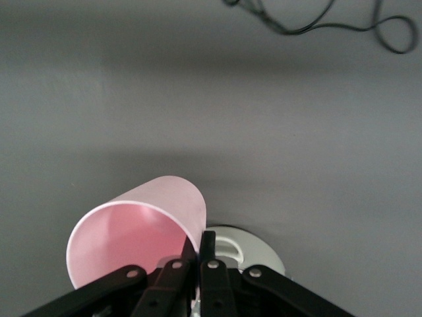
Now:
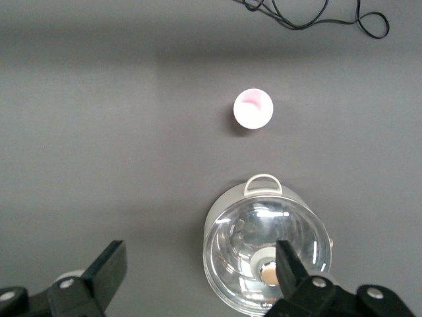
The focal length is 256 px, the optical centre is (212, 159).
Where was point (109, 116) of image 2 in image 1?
[47, 134]
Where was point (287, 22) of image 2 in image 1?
[276, 25]
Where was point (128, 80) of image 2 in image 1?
[68, 90]
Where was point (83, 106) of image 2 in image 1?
[14, 120]
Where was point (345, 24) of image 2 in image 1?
[357, 30]
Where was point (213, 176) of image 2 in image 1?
hidden
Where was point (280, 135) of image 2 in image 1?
[257, 171]
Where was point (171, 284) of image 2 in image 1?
out of view
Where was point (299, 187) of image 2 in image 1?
[277, 234]
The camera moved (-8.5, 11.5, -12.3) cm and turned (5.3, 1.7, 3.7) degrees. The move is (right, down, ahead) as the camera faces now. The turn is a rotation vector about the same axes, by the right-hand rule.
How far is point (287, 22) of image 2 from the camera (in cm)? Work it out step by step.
In image 1: (276, 25)
Lens distortion: small
Without the rotation = (276, 25) rotated by (-5.3, -1.7, -3.7) degrees = (258, 51)
Parallax in x = 258 - 287 = -29 px
Pixels from centre = 258 - 212 = 46 px
Depth = (focal length × move right - pixels from centre × move ahead) / parallax = (256 × (-8.5) - 46 × (-12.3)) / (-29) = (-2176 - (-565.8)) / (-29) = -1610.2 / (-29) = 55.5 cm
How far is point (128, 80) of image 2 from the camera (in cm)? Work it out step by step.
In image 1: (68, 90)
Lens distortion: small
Without the rotation = (68, 90) rotated by (-5.3, -1.7, -3.7) degrees = (57, 123)
Parallax in x = 57 - 128 = -71 px
Pixels from centre = 57 - 212 = -155 px
Depth = (focal length × move right - pixels from centre × move ahead) / parallax = (256 × (-8.5) - (-155) × (-12.3)) / (-71) = (-2176 - 1906.5) / (-71) = -4082.5 / (-71) = 57.5 cm
